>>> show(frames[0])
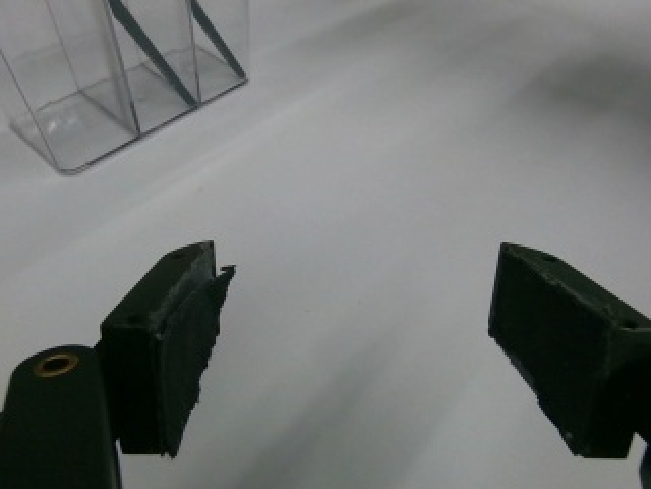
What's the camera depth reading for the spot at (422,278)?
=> 0.204 m
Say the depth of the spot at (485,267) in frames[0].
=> 0.212 m
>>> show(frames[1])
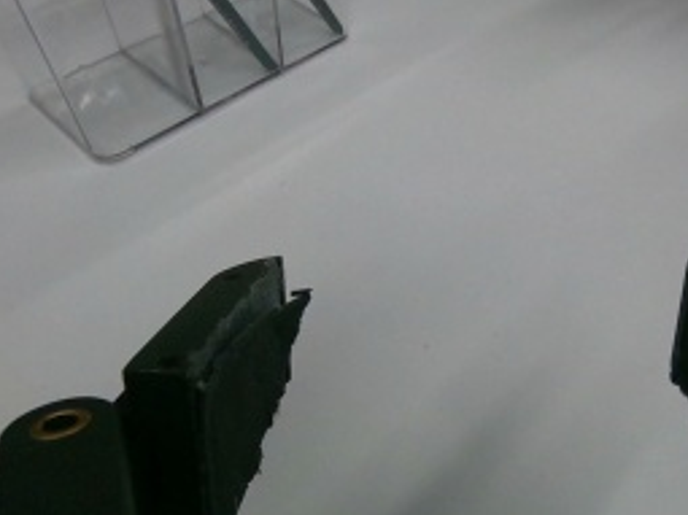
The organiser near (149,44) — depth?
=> 0.211 m
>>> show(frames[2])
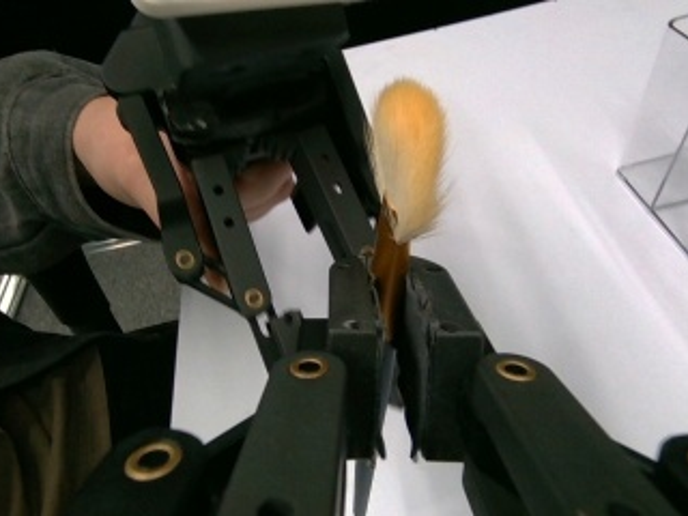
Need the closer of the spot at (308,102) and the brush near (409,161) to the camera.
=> the brush near (409,161)
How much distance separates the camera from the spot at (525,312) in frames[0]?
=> 0.090 m
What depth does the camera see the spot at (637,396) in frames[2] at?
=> 0.231 m
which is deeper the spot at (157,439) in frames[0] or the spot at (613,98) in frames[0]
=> the spot at (613,98) in frames[0]
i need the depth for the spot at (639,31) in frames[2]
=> 0.421 m
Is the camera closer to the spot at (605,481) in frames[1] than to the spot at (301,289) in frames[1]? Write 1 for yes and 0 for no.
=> 1
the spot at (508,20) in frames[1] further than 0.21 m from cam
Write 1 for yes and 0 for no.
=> 1
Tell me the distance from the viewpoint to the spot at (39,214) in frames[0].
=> 0.199 m
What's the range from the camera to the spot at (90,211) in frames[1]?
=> 0.218 m
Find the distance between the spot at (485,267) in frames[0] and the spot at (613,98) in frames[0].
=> 0.204 m
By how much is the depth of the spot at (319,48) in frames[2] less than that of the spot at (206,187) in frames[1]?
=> 0.090 m
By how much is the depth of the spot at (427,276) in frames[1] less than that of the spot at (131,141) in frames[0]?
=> 0.035 m
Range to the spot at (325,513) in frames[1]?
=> 0.153 m
